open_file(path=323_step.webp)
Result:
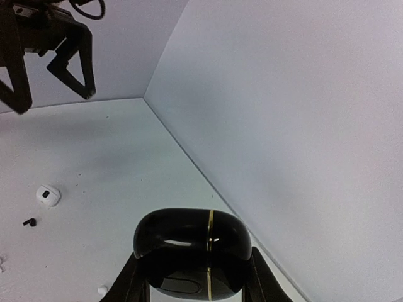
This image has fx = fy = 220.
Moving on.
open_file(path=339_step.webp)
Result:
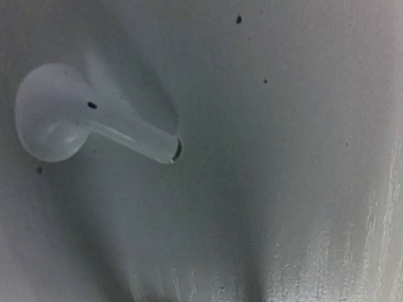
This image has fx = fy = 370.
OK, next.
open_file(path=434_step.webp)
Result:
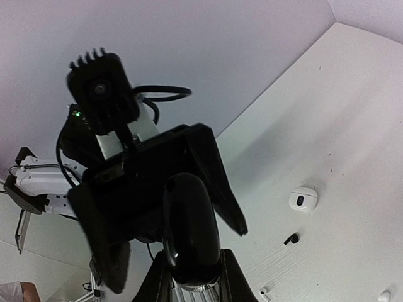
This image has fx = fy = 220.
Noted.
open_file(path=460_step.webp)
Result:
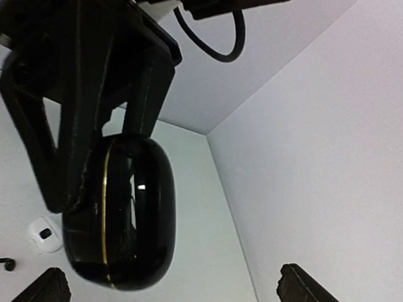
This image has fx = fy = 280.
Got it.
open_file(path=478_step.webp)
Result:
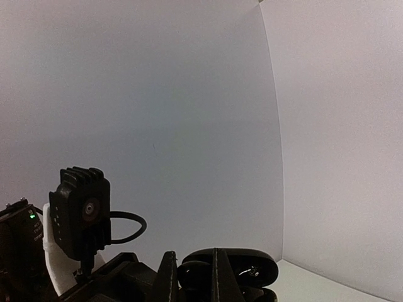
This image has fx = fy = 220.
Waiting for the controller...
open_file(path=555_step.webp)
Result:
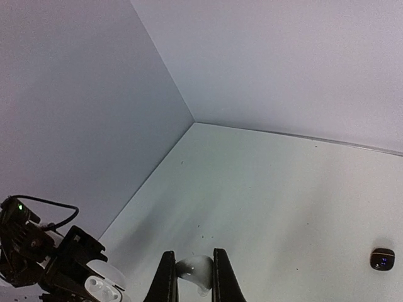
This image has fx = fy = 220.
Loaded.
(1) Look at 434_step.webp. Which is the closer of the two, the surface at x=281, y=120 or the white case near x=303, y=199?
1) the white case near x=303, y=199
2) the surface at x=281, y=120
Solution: 1) the white case near x=303, y=199
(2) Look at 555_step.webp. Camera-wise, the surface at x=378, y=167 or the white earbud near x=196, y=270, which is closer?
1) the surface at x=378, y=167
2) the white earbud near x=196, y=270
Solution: 2) the white earbud near x=196, y=270
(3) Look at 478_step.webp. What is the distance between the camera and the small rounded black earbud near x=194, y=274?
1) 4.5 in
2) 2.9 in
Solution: 2) 2.9 in
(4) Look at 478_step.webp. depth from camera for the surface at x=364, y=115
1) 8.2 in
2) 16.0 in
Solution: 2) 16.0 in
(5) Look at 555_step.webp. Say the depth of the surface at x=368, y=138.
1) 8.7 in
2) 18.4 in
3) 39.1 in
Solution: 2) 18.4 in
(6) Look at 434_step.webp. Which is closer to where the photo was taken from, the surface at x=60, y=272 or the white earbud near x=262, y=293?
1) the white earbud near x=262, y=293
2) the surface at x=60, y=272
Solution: 1) the white earbud near x=262, y=293
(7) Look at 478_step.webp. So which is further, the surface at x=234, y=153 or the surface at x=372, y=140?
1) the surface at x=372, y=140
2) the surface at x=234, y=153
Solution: 2) the surface at x=234, y=153
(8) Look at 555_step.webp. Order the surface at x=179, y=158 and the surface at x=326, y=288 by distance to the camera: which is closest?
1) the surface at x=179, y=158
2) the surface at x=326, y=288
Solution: 2) the surface at x=326, y=288
